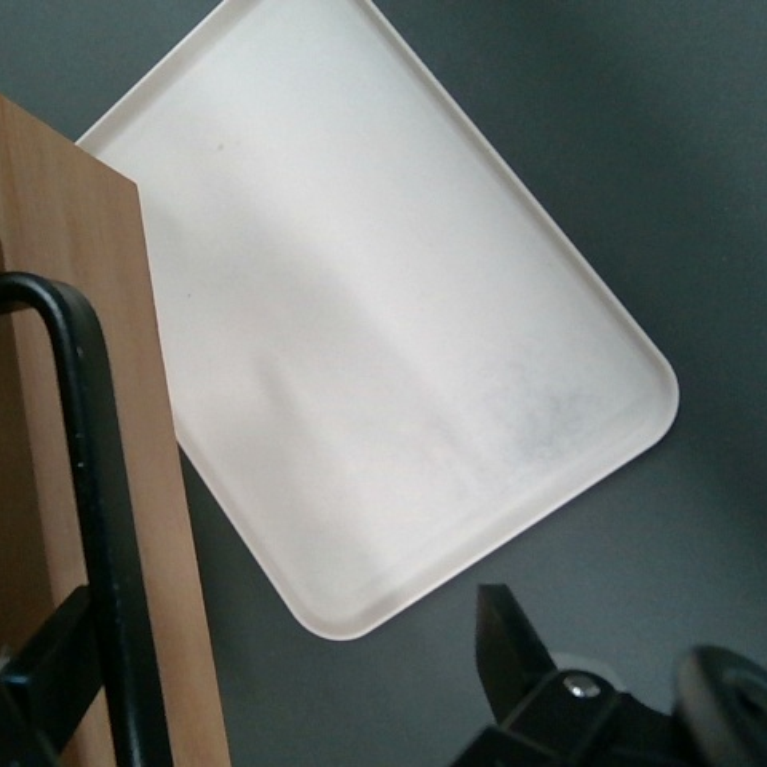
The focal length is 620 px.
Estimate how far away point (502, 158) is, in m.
0.368
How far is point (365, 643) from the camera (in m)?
0.391
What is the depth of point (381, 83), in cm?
38.5
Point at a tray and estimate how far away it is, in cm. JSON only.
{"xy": [406, 371], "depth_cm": 38.3}
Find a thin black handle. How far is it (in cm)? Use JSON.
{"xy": [98, 472], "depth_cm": 13.6}
